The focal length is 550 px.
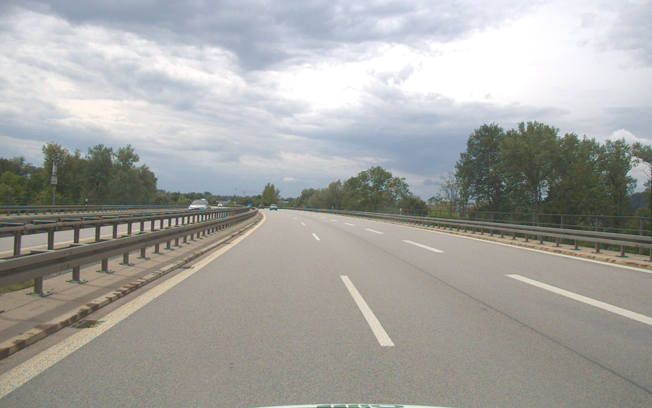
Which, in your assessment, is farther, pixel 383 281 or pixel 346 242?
pixel 346 242

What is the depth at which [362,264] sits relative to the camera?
1435cm

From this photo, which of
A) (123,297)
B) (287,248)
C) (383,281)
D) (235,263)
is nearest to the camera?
(123,297)

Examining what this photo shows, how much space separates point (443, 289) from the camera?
10.2m

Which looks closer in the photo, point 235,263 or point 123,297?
point 123,297

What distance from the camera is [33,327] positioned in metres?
6.34

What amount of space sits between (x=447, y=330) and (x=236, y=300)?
3.54 meters

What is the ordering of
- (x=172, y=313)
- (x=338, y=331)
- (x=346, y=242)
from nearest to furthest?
(x=338, y=331) < (x=172, y=313) < (x=346, y=242)

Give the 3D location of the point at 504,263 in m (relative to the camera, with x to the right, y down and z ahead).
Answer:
(4.65, 1.60, 14.71)

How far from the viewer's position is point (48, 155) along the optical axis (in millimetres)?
42415

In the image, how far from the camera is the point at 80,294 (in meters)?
8.30

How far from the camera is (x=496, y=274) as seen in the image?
12364 mm

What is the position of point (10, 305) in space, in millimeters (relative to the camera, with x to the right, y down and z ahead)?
(-4117, 1283, 7033)

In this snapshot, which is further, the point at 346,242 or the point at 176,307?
the point at 346,242

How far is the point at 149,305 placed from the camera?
8.27 m

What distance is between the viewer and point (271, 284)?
1057cm

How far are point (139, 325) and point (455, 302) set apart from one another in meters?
4.77

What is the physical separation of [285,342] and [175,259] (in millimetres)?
8555

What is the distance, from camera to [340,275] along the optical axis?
12097 mm

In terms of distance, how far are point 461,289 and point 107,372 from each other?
681cm

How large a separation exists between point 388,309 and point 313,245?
12.2 m

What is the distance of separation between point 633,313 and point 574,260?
26.0 feet

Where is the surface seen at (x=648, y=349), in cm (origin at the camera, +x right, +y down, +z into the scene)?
(342, 152, 590)
